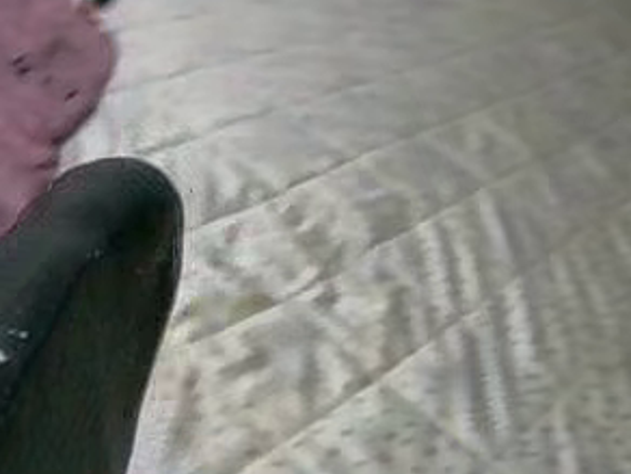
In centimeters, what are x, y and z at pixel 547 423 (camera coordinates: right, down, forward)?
(16.4, 13.0, 61.8)

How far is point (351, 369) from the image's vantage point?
0.620 meters

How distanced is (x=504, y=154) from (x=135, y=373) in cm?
83.2

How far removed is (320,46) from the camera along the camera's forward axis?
98.5 centimetres

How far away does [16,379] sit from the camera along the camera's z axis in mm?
66

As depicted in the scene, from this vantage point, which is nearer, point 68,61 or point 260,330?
point 260,330

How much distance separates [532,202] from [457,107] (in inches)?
6.45

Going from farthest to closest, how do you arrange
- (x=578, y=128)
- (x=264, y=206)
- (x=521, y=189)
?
(x=578, y=128), (x=521, y=189), (x=264, y=206)

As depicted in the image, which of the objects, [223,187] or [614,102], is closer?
[223,187]

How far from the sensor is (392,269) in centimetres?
71.2

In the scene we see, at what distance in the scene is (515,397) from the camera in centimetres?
63.2

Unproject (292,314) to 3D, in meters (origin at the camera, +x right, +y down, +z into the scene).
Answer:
(-0.015, 0.055, 0.649)

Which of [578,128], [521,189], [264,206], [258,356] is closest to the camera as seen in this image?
[258,356]

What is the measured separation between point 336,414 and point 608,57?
2.571 ft

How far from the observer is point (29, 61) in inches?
30.94

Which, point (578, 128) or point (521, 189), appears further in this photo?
point (578, 128)

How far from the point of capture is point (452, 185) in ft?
2.710

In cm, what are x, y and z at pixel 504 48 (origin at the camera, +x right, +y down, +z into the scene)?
(24.5, -24.3, 110.8)

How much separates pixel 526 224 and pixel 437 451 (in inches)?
11.59

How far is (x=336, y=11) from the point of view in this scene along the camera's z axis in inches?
41.80

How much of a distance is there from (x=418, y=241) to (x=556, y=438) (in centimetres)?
20.9

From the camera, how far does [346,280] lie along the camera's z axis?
0.692 m

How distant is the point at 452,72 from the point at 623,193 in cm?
24.9
